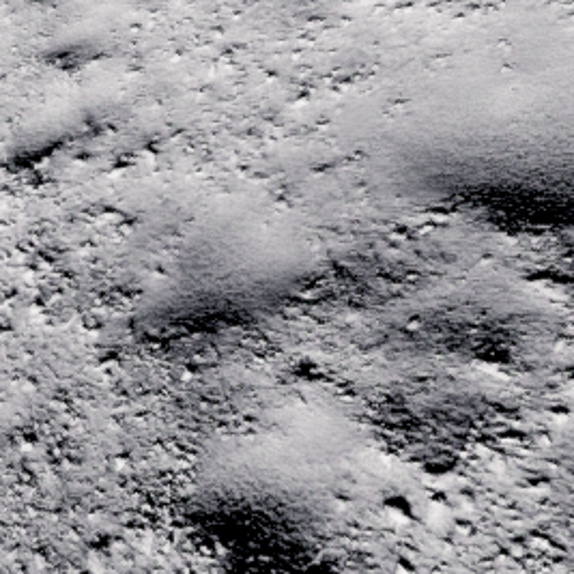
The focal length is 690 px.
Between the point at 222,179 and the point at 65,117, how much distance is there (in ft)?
5.43

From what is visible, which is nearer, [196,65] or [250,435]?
[250,435]

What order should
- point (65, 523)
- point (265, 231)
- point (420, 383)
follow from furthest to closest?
point (265, 231), point (65, 523), point (420, 383)

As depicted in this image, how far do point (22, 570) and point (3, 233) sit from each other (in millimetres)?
2278

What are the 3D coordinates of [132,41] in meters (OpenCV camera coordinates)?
(-1.23, -1.96, 5.16)

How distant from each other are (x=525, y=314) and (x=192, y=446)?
1.56 meters

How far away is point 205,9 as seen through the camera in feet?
16.5

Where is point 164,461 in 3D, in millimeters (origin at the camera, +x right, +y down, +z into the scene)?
(-582, 783, 3265)

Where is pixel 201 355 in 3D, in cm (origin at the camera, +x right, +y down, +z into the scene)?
(-45, 33, 351)

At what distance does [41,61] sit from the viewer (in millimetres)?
5458

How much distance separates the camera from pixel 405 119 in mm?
3831

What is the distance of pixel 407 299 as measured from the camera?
325 cm

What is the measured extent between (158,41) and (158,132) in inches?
38.6

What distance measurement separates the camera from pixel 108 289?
4.01 metres

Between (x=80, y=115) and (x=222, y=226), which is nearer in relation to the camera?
(x=222, y=226)

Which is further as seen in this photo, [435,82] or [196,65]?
[196,65]

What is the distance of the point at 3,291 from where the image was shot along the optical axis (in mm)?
4324

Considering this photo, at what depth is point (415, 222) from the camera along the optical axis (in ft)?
11.3

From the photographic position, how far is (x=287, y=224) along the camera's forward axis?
376cm

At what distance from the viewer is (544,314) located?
2.98 meters

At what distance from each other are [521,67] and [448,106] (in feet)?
1.35

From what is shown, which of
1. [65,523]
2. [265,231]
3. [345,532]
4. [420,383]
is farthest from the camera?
[265,231]

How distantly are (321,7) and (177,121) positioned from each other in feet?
4.11
